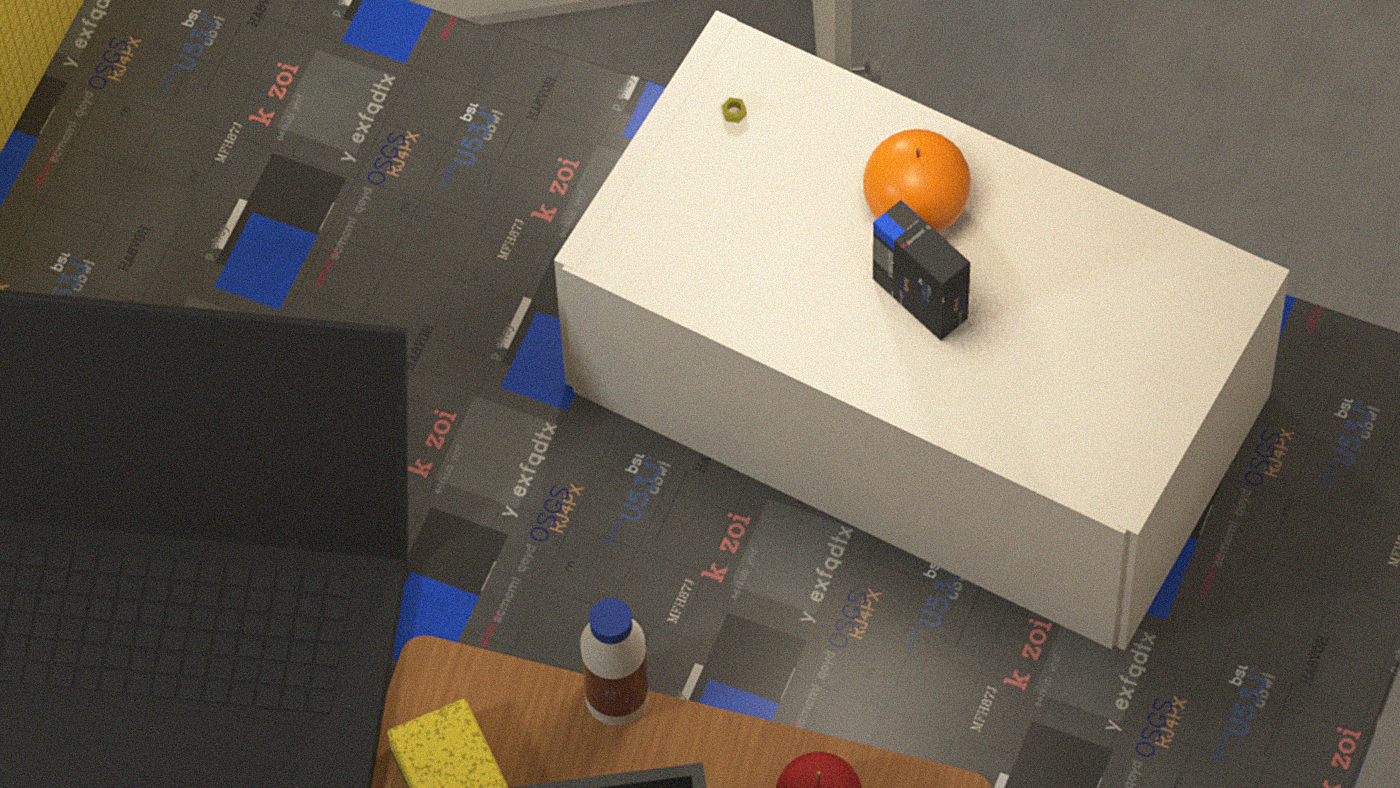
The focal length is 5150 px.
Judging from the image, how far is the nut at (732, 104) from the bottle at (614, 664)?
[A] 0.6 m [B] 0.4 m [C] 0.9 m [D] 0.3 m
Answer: [B] 0.4 m
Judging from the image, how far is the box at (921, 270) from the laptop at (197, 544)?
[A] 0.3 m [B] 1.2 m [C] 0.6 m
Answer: [C] 0.6 m
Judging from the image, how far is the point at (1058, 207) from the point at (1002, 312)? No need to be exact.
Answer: 0.1 m
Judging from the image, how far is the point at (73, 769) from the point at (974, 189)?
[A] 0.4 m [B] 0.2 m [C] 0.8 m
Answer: [C] 0.8 m
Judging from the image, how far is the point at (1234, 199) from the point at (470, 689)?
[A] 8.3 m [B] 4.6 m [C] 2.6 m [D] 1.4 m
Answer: [D] 1.4 m
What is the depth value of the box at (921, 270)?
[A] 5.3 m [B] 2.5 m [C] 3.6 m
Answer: [C] 3.6 m
